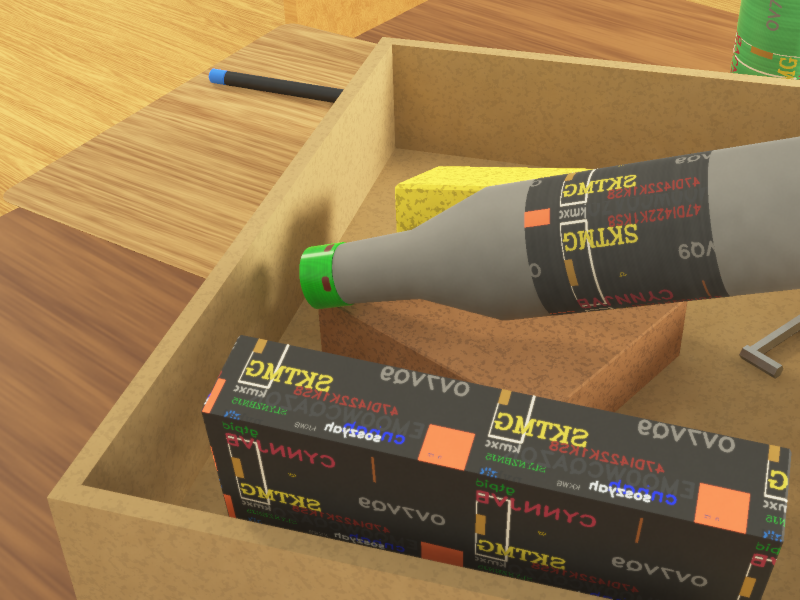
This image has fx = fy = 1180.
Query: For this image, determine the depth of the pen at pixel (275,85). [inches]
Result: 32.5 inches
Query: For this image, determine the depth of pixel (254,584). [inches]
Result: 16.3 inches
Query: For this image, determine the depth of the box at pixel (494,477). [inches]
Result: 14.5 inches
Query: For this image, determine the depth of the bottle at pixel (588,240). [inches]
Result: 18.6 inches
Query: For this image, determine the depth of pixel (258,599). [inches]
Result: 16.5 inches
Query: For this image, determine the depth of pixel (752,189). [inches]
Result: 17.6 inches
